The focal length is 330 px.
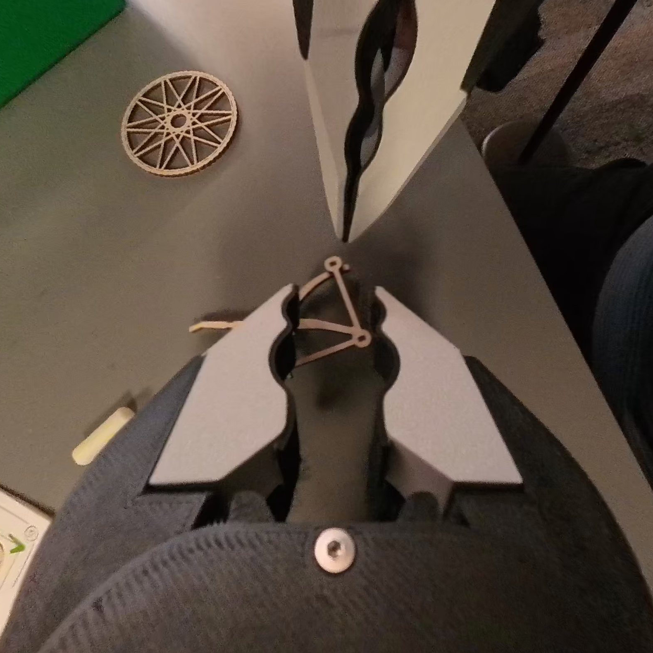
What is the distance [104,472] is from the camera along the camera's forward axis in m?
0.066

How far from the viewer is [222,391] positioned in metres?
0.084

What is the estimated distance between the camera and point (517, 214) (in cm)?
28.8

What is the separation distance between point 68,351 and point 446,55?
8.02 inches

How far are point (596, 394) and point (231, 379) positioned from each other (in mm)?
147

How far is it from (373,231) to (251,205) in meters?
0.065

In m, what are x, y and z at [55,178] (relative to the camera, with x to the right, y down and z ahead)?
(-0.151, -0.083, 0.192)

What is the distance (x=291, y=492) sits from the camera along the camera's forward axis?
0.471ft

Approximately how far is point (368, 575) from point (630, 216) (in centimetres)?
32.9

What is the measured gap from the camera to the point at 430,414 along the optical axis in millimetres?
76

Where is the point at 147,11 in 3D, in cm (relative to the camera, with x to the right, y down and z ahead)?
(-11.0, -19.5, 20.8)

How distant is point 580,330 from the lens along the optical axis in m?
0.250

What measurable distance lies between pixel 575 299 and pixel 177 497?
0.307m

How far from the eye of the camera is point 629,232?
244mm

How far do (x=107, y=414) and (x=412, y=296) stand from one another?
15.3 cm

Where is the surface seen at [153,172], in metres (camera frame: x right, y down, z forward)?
(-0.092, -0.083, 0.181)

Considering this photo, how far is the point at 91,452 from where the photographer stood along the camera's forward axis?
15.1 cm

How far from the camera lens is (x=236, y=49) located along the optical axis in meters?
0.194
